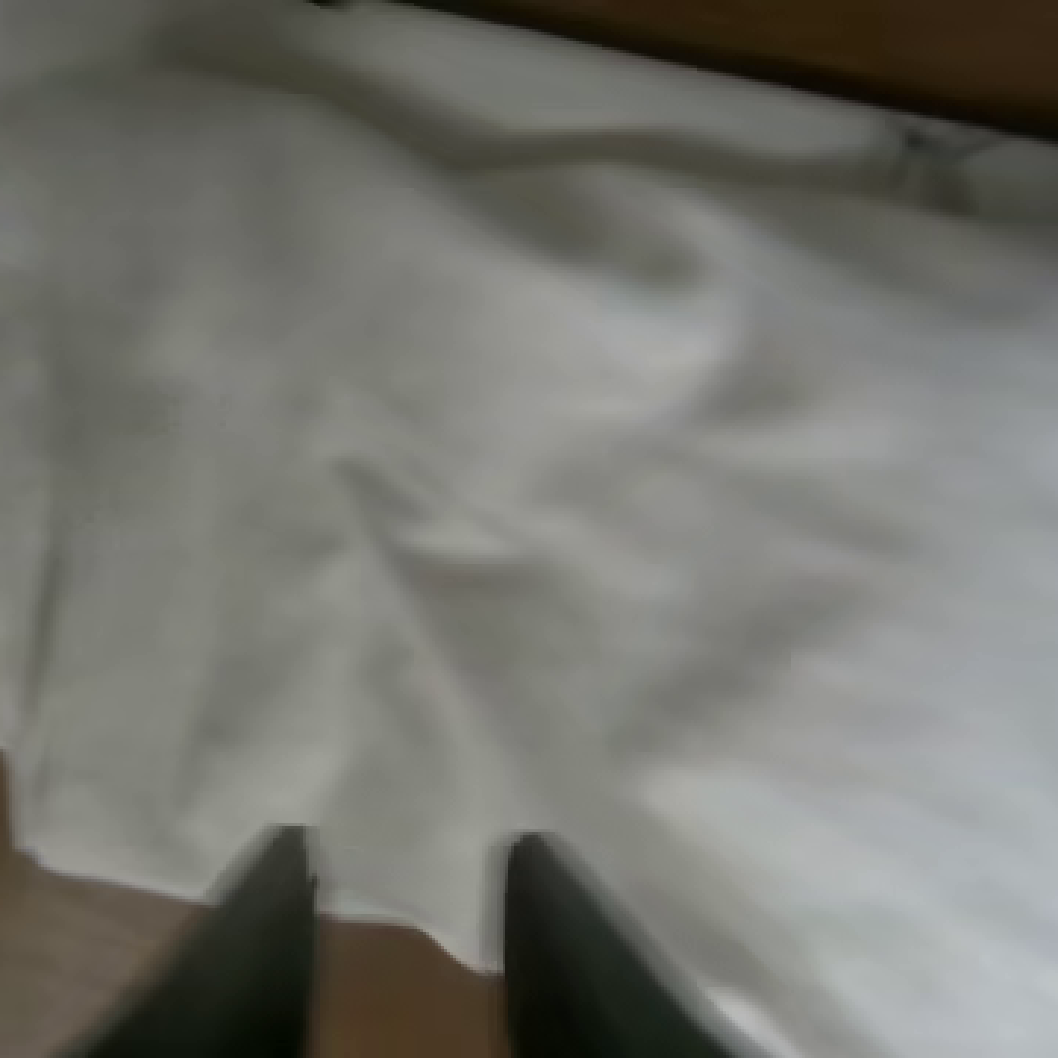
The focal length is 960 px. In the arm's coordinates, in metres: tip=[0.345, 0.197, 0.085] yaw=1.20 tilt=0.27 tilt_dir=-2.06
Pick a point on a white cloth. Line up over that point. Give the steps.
White cloth: pixel (671, 504)
Where the gripper would land: (517, 594)
Gap right in the picture ≈ 0.022 m
Gap up in the picture ≈ 0.018 m
Picture right, in the arm's axes = (cos(yaw), sin(yaw)) = (cos(1.20), sin(1.20)) = (0.362, 0.932)
Picture up, in the arm's axes = (-sin(yaw), cos(yaw)) = (-0.932, 0.362)
Move = gap right × picture right + gap up × picture up = 0.022 × (0.362, 0.932) + 0.018 × (-0.932, 0.362) = (-0.009, 0.027) m
New position = tip + move = (0.345, 0.197) + (-0.009, 0.027) = (0.336, 0.224) m
Length of the move = √((-0.009)² + 0.027²) = 0.028 m
Lined up before moving (within 0.02 m)? 0.028 ≥ 0.02, so no
